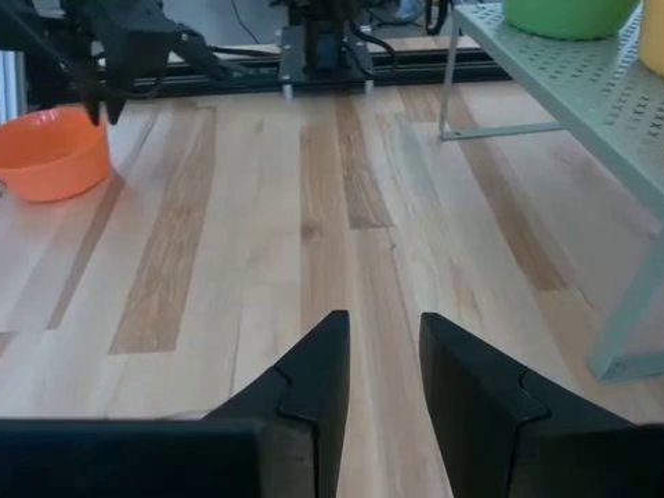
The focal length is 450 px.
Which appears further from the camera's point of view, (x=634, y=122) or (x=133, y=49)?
(x=133, y=49)

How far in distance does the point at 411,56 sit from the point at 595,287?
42.9 centimetres

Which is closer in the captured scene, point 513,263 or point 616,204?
point 513,263

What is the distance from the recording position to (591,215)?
15.60 inches

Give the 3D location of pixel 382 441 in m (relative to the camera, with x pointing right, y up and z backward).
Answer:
(0.029, -0.112, -0.258)

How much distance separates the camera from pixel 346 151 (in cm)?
48.9

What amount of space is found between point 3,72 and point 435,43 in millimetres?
574

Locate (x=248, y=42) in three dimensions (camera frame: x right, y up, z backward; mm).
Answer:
(-142, 350, -765)

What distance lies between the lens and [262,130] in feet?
1.731

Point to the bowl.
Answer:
(43, 154)

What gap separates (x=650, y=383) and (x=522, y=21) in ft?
0.927

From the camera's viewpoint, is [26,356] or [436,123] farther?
[436,123]

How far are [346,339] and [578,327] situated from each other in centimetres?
28.1

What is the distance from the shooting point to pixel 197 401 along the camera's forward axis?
0.281 metres

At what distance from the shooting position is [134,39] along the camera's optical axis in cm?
35.7

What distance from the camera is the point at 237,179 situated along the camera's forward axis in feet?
1.504

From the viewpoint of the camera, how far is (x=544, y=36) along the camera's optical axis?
13.59 inches

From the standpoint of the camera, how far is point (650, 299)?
21.9 centimetres
